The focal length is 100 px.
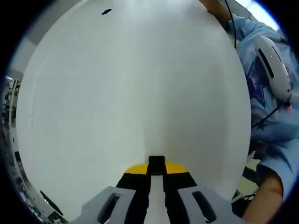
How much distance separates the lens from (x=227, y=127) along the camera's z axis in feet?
0.401

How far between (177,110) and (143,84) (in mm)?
54

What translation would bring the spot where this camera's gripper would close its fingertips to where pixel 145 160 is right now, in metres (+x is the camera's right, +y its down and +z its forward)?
(-0.008, 0.005, -0.006)

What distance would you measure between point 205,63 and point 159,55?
7.5cm

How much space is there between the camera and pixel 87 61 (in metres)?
0.124

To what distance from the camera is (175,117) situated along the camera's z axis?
0.122m

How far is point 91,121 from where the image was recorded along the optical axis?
0.390 ft

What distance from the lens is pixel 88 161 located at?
11.6 cm

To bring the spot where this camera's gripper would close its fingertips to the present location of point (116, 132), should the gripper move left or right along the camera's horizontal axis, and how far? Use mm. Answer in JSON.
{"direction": "left", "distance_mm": 45}

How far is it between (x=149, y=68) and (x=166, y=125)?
0.261ft

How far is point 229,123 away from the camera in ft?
0.402

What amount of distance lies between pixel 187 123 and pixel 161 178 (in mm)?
82

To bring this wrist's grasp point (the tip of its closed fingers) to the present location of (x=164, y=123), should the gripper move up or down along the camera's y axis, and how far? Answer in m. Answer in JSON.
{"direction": "up", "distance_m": 0.042}

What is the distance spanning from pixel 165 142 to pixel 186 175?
57 mm

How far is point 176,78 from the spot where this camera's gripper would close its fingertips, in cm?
10.8

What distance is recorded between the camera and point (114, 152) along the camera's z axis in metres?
0.118

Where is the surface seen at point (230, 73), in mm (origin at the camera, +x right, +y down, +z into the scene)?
(141, -82, 128)

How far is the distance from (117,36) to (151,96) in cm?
14.0

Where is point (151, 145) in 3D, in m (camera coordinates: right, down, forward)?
(-0.003, 0.035, 0.119)

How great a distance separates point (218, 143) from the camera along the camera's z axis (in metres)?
0.121

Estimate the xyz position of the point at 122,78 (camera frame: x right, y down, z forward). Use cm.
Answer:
(-4.3, -5.3, 12.3)

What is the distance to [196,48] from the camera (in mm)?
129
